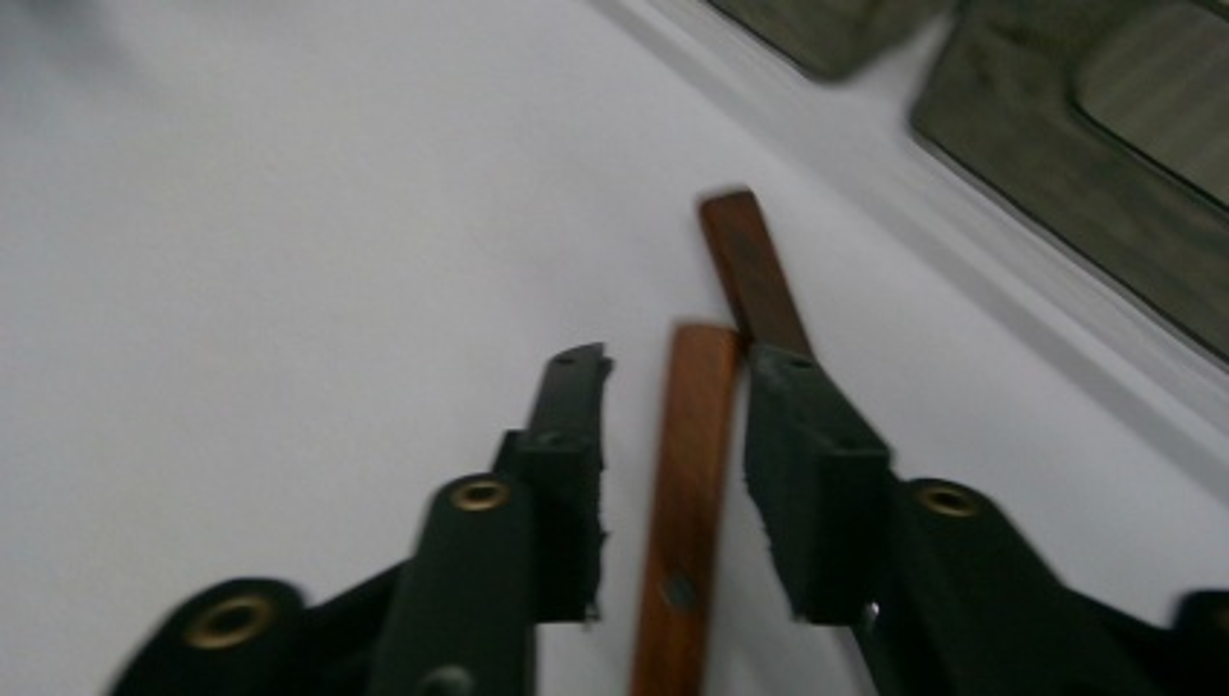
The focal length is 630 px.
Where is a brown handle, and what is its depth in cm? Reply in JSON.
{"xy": [676, 593], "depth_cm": 12.3}
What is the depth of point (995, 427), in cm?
14.3
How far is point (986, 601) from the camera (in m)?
0.054
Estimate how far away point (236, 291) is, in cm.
16.7
